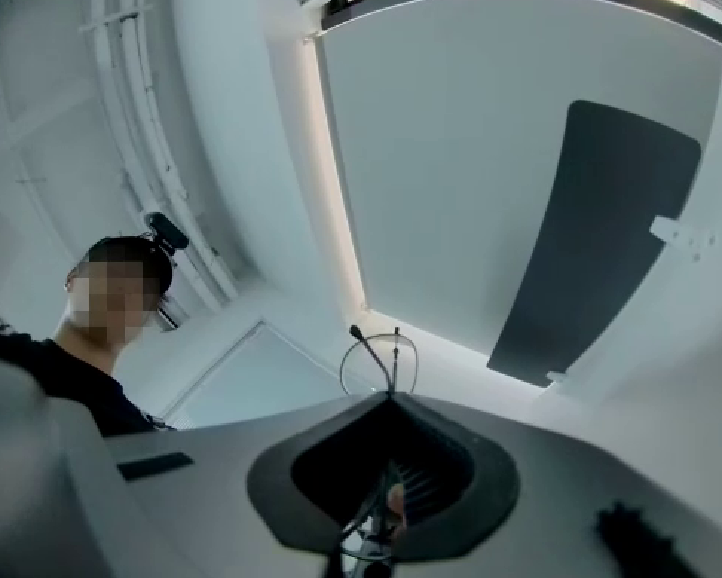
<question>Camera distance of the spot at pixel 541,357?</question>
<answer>51.9 centimeters.</answer>
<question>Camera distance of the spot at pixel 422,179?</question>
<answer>62.3 centimeters.</answer>
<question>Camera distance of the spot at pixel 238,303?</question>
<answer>178.3 centimeters.</answer>
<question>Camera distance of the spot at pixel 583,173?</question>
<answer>22.6 centimeters.</answer>
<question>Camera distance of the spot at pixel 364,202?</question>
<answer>83.9 centimeters.</answer>
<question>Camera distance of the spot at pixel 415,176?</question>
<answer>63.3 centimeters.</answer>
